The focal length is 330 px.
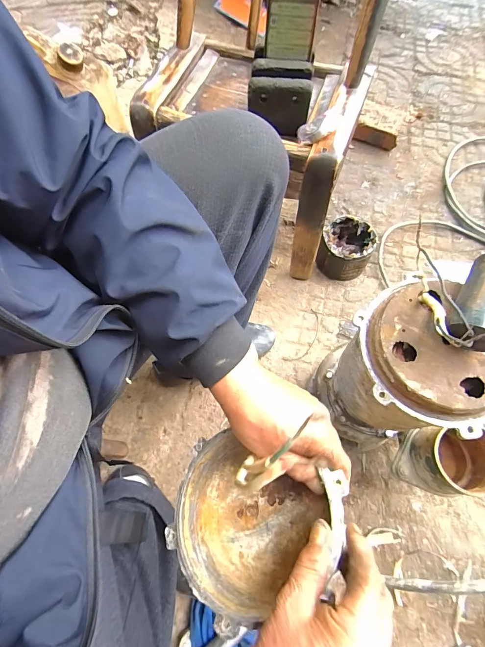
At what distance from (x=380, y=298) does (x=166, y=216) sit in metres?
0.252

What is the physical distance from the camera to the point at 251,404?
29.0cm

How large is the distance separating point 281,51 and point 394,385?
1.814 ft

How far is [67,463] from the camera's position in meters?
0.267

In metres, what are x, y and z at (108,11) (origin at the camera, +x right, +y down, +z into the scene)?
(-0.480, -1.112, 1.167)

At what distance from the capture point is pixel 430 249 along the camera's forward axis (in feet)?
2.732

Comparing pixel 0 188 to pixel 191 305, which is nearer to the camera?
pixel 0 188

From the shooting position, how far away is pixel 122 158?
10.02 inches

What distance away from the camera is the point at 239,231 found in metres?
0.356

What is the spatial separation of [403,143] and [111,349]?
1.066 m

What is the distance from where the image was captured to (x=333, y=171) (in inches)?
20.80

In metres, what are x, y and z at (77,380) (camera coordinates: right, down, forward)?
(-0.137, 0.047, 0.270)

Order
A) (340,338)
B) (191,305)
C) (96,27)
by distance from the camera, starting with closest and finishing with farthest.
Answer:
1. (191,305)
2. (340,338)
3. (96,27)

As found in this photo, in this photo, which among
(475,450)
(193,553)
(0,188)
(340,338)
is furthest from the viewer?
(340,338)

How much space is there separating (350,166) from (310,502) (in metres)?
0.896

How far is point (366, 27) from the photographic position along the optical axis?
1.714ft

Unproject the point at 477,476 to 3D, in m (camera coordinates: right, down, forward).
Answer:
(0.360, 0.234, 0.501)

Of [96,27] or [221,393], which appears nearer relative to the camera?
[221,393]

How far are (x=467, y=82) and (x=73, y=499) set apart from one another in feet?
4.984

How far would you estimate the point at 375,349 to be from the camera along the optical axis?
1.125 feet

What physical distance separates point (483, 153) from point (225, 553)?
3.919 ft

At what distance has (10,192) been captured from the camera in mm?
198

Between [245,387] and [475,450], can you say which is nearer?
[245,387]
